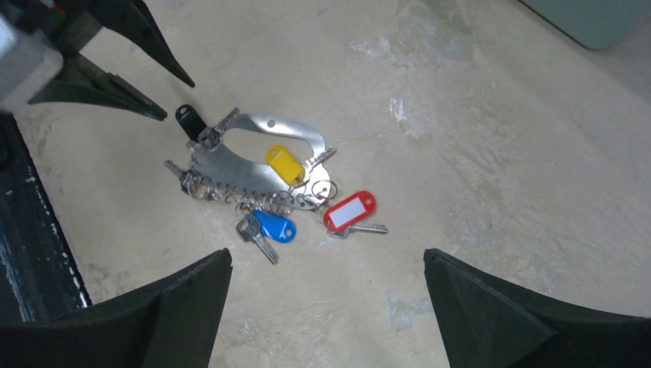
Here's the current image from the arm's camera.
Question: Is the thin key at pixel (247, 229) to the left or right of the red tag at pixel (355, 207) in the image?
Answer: left

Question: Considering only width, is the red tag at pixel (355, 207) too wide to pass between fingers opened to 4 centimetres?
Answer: no

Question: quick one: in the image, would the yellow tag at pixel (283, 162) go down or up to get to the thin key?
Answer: down

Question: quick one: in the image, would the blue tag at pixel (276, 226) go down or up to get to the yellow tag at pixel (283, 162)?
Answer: up

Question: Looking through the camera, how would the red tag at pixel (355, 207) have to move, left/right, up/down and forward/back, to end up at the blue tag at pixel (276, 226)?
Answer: 7.0 centimetres to the left, 1.8 centimetres down and 1.2 centimetres forward

